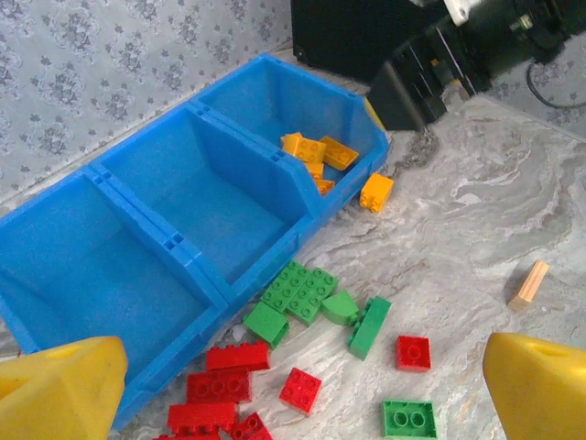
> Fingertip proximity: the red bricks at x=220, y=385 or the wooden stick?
The red bricks
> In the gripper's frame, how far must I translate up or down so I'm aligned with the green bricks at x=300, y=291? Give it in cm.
Down by 18.5 cm
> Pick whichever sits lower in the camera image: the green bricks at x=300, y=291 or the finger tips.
The finger tips
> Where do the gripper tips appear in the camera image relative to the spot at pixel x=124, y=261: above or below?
Below
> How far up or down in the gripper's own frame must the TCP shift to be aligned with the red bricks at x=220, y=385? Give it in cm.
Down by 23.6 cm
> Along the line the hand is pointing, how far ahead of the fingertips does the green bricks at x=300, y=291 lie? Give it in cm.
27.5 cm
